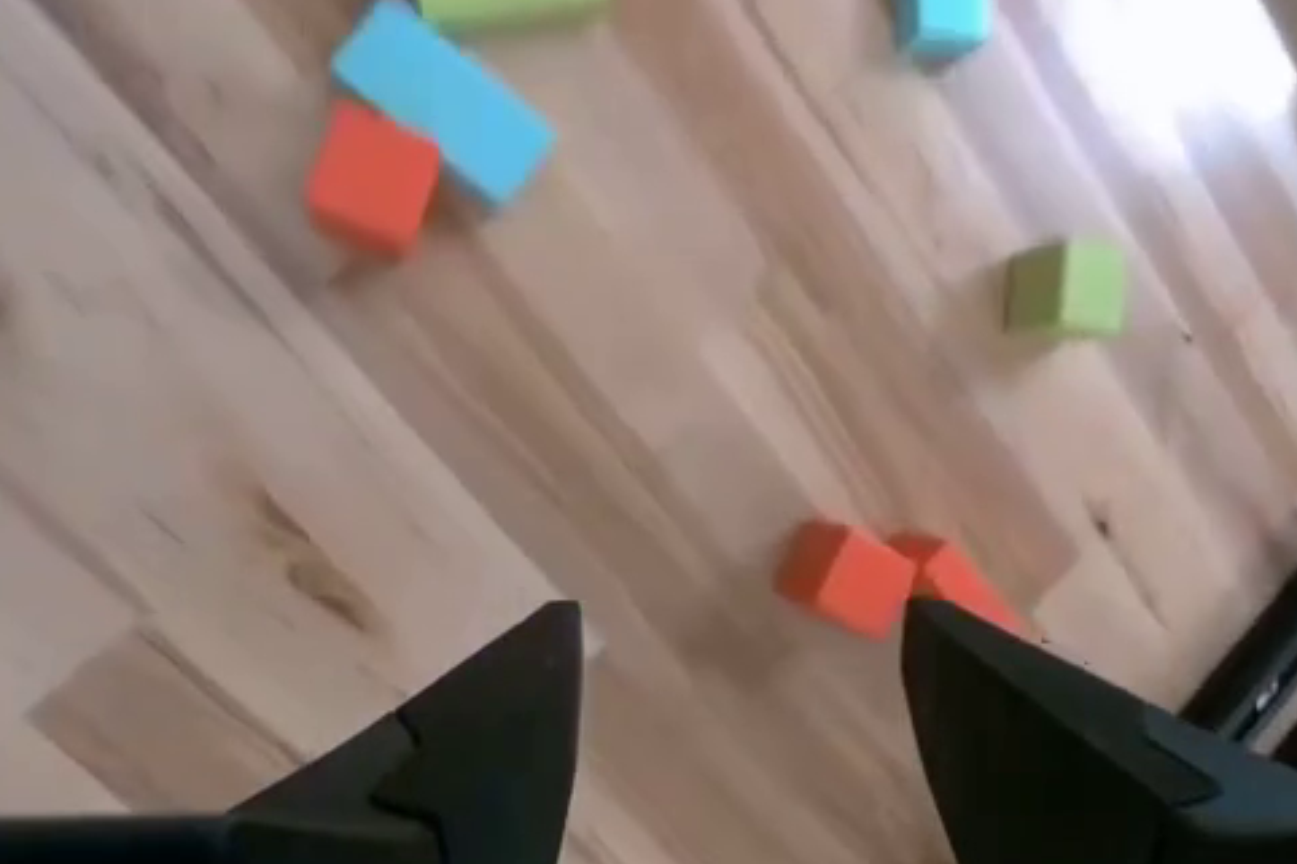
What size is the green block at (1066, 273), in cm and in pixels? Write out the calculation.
True size ≈ 3.3 cm
Opposite edges: (1066, 240), (1066, 335)
Apparent size = 335 - 240 = 95 px
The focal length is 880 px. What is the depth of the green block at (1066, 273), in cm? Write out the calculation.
Depth = focal length * true size / apparent size = 880 * 3.3 / 95 = 30.6 cm
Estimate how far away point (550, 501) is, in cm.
28.6
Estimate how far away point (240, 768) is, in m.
0.260
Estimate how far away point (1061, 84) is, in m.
0.341
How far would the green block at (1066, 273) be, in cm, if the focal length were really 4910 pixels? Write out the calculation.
Depth = focal length * true size / apparent size = 4910 * 3.3 / 95 = 170.6 cm
